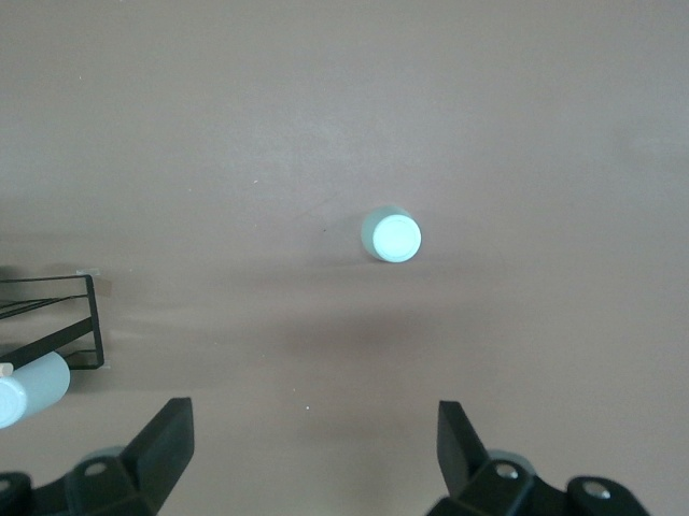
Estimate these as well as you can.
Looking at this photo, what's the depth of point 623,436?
That's 61.2 cm.
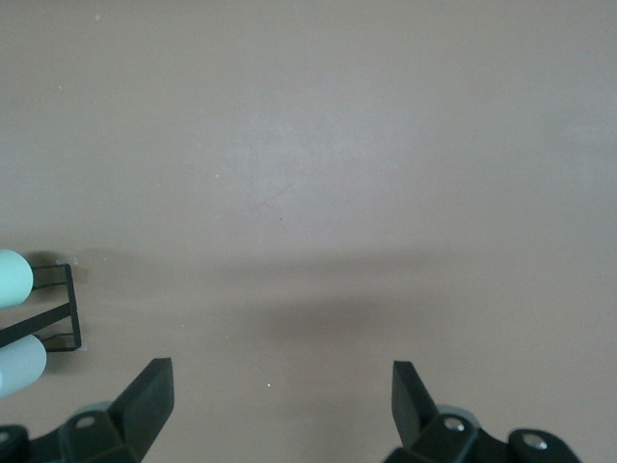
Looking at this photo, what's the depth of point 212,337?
That's 56.2 cm.
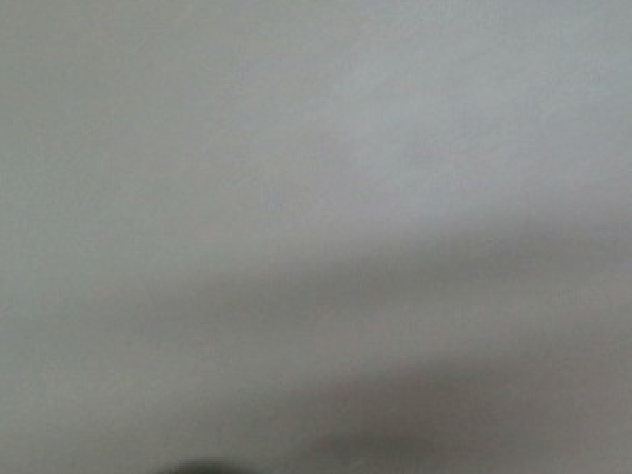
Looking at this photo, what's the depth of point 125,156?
That's 44.7 cm.
